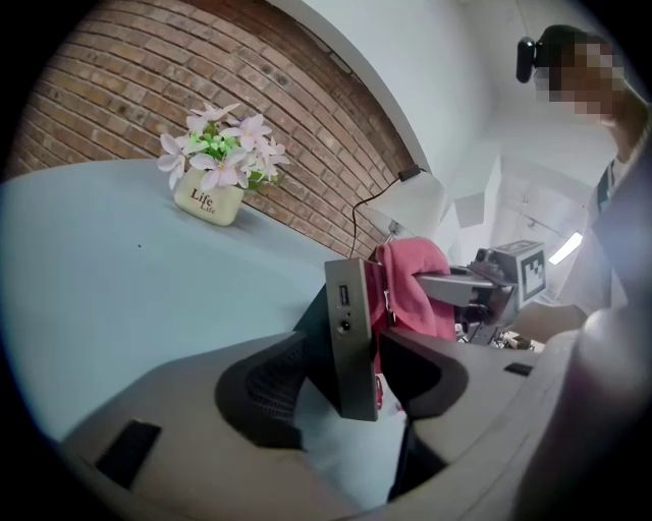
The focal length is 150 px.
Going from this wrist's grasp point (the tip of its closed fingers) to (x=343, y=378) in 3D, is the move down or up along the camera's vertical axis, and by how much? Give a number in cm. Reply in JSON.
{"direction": "down", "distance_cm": 3.3}

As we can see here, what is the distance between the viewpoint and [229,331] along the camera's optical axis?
106 millimetres

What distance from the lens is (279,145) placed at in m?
0.254

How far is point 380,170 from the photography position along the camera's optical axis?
674 mm

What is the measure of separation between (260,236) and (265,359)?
31.6cm

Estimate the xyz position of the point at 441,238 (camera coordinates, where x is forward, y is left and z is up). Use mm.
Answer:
(915, -735, 127)

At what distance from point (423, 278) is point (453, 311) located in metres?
0.066

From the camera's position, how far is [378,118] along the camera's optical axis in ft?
1.736

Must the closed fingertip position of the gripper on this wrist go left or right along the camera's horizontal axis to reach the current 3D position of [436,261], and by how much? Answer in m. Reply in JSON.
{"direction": "right", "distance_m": 0.118}

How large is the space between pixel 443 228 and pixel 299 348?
3.645 ft

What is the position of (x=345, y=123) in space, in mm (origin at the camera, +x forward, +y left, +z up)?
(494, -49, 532)

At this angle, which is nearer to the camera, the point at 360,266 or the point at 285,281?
the point at 360,266

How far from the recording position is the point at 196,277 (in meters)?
0.123

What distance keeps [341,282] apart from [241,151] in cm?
20.0

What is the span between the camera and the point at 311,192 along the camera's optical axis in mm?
582

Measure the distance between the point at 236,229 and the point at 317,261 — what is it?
23.7cm

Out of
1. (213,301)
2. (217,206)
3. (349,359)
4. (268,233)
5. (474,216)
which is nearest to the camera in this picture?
(349,359)

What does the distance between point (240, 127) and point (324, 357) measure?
30.7 centimetres

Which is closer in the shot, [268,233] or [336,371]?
[336,371]

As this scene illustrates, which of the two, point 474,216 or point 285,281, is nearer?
point 285,281

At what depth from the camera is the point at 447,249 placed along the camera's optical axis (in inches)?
41.27

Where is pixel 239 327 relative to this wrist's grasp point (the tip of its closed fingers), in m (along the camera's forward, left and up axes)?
(0.006, 0.090, -0.008)

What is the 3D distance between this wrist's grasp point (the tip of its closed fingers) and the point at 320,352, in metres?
0.030

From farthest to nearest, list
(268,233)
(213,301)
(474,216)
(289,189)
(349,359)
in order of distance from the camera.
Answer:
(474,216)
(289,189)
(268,233)
(213,301)
(349,359)

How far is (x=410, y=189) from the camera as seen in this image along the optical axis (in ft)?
1.017

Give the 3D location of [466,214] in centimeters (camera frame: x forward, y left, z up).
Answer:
(87.1, -94.3, 30.8)

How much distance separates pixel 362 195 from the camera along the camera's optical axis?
70.1 cm
